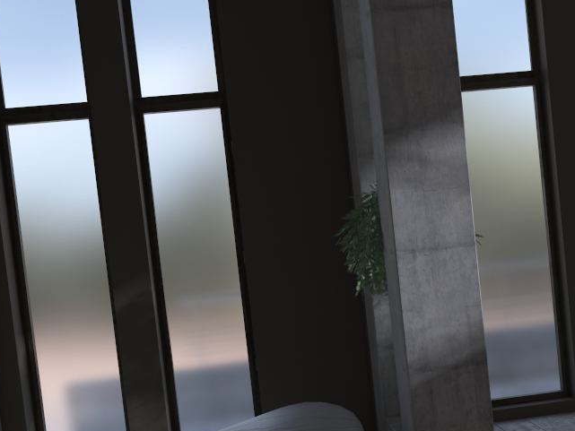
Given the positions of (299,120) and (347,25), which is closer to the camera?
(347,25)

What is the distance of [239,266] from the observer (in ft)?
21.5

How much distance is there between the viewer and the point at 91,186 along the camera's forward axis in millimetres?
6605

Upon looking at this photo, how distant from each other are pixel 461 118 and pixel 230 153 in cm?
244

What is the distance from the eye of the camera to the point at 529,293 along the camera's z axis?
6939 millimetres

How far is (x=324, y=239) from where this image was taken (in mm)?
6353

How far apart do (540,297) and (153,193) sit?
3517mm

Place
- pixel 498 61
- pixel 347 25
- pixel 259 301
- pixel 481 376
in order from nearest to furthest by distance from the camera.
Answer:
pixel 481 376, pixel 347 25, pixel 259 301, pixel 498 61

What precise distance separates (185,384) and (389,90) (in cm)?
319

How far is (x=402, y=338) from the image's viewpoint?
4714mm

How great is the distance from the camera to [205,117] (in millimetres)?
6677

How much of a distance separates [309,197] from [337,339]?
117cm

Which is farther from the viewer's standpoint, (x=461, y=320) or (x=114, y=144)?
(x=114, y=144)

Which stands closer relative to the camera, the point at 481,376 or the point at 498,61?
the point at 481,376

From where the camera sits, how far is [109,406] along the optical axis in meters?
6.52

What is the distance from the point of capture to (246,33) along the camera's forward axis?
640 cm

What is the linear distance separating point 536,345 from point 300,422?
2.92 m

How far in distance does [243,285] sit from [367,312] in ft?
3.60

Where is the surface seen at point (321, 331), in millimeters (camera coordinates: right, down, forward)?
(276, 945, 6319)

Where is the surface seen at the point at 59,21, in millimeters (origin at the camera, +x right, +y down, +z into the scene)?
(-1826, -1556, 6659)

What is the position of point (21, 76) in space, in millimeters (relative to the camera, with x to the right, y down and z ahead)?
(-2130, -1103, 6618)

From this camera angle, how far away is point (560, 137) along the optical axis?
22.4 feet

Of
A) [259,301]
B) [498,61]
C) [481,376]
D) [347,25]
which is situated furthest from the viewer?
[498,61]
